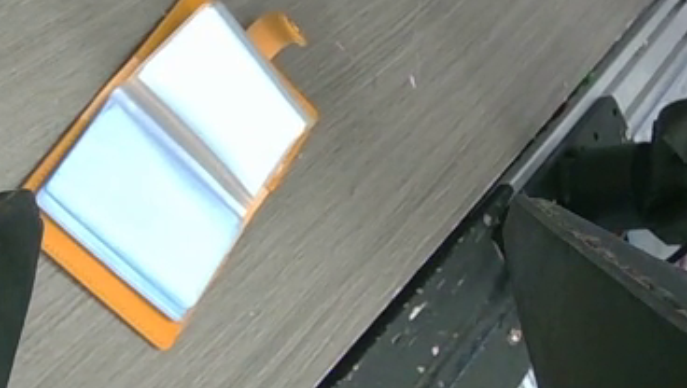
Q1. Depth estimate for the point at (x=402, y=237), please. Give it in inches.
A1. Approx. 20.1 inches.

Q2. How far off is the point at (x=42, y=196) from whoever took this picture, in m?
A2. Approx. 0.346 metres.

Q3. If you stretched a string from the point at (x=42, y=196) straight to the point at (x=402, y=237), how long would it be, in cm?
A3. Approx. 23.6 centimetres.

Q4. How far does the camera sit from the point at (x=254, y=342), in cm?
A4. Approx. 42.9 centimetres.

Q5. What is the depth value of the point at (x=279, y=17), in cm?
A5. Approx. 42.2 centimetres.

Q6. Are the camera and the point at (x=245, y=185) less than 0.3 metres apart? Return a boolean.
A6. False

